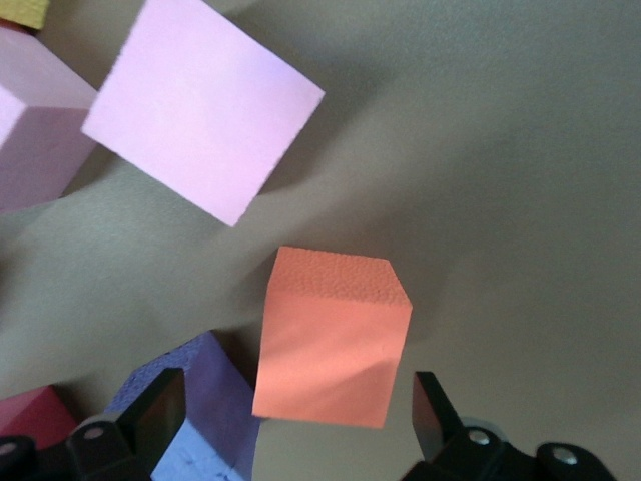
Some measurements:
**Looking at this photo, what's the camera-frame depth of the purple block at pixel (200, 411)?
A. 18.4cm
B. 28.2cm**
A.

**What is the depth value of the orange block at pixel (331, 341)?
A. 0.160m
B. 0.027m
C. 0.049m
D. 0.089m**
A.

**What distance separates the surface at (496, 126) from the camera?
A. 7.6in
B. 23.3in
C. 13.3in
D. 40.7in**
A.

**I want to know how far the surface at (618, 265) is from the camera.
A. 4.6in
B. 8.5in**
B.

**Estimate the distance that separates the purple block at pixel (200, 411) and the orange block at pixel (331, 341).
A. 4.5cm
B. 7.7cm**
B.

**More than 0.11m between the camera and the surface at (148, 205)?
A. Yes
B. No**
A.

